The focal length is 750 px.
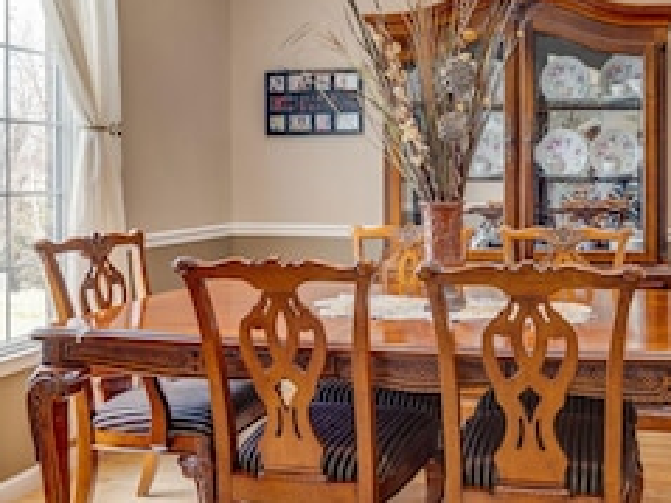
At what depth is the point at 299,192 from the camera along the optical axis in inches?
168

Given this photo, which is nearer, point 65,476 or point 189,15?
point 65,476

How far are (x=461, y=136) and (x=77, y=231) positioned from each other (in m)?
1.76

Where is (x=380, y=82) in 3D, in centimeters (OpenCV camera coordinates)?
(14, -48, 211)

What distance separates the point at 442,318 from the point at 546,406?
30 cm

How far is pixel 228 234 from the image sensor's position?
4353 millimetres

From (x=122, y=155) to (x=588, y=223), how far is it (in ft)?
6.97

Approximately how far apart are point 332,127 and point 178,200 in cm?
88

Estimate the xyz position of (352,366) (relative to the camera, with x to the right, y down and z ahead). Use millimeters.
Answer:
(57, 267, 1829)

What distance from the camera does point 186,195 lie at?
3.98 meters

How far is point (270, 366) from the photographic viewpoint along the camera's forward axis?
1.93 meters

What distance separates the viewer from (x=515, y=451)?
5.69 feet

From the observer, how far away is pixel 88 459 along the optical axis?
2499 mm

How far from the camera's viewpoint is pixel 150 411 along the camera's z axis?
2350 mm

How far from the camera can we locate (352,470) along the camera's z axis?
1.92 meters

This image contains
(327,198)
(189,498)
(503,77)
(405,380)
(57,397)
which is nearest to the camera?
(405,380)

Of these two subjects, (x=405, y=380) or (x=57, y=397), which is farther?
(x=57, y=397)

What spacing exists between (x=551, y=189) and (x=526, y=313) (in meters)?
2.07

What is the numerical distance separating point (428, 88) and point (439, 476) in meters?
1.05

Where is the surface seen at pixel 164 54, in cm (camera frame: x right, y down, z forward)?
(-77, -95, 376)

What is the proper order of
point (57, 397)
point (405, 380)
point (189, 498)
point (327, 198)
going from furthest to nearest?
point (327, 198), point (189, 498), point (57, 397), point (405, 380)

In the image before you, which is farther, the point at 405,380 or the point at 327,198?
the point at 327,198

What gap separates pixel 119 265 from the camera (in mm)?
3314
